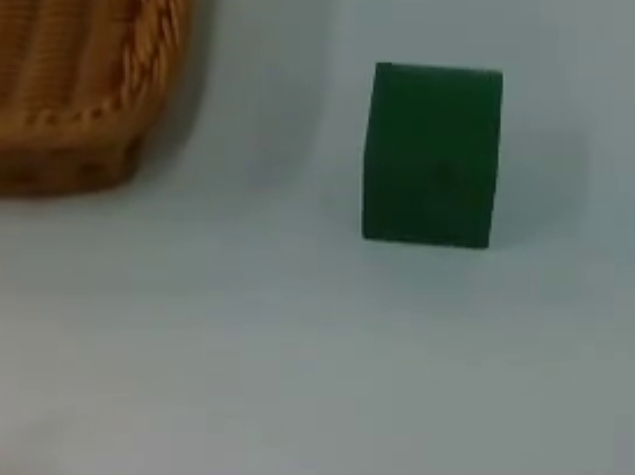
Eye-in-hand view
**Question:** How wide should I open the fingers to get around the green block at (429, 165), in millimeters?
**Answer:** The green block at (429, 165): about 47 millimeters.

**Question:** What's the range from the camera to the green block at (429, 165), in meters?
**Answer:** 0.501 meters.

